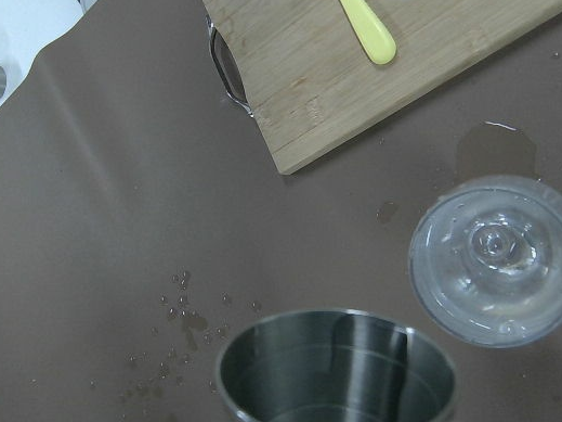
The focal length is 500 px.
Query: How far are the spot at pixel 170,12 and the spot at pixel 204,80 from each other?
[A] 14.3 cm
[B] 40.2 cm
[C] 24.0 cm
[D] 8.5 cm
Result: [D] 8.5 cm
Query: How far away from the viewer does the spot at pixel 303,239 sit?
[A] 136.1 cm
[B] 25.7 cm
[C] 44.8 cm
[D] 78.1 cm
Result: [C] 44.8 cm
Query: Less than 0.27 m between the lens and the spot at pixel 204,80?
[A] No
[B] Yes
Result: [A] No
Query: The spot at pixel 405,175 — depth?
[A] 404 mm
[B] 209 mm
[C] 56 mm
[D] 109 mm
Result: [A] 404 mm
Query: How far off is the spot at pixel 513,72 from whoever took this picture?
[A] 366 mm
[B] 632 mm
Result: [A] 366 mm
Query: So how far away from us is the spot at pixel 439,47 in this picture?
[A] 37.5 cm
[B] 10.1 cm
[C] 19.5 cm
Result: [A] 37.5 cm
